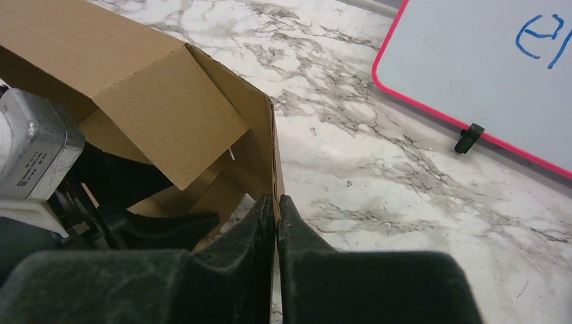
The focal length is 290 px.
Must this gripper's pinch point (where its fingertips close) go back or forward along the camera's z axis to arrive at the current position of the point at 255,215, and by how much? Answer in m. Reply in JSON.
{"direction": "back", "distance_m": 0.040}

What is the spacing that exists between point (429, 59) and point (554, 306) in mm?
256

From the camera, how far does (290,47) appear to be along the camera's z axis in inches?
17.01

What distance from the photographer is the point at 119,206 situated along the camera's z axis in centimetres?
17.3

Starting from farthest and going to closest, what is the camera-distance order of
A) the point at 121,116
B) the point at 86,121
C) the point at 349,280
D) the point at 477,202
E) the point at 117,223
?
the point at 86,121 > the point at 477,202 > the point at 117,223 > the point at 121,116 > the point at 349,280

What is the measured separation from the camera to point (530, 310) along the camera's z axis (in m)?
0.245

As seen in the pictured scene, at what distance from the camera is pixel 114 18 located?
0.172m

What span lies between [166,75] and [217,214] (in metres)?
0.156

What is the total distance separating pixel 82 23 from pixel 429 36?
0.314 m

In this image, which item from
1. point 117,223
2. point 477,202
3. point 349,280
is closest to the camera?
point 349,280

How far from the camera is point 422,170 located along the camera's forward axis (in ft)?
1.040

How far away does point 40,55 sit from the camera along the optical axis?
148mm

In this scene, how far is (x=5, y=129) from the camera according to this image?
4.91 inches

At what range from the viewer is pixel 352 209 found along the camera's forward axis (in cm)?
30.1

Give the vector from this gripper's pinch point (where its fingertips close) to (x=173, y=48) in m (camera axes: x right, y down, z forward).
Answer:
(-0.055, -0.080, 0.005)

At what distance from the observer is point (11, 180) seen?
0.425ft

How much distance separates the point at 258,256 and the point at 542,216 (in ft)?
1.096

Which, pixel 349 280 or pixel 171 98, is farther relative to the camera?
pixel 171 98

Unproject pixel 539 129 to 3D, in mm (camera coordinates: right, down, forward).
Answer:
(244, -33, 280)

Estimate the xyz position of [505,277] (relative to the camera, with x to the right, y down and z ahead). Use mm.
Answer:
(195, 101, 259)

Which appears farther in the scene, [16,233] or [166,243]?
[166,243]

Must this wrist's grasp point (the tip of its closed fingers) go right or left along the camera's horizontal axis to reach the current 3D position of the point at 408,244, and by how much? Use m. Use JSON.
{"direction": "right", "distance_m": 0.121}

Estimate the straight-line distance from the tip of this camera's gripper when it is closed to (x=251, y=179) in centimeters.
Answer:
10.5

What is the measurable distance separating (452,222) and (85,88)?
12.29 inches

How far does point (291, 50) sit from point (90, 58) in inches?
12.60

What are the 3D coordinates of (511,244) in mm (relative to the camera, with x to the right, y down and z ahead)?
(211, 76, 272)

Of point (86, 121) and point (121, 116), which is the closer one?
point (121, 116)
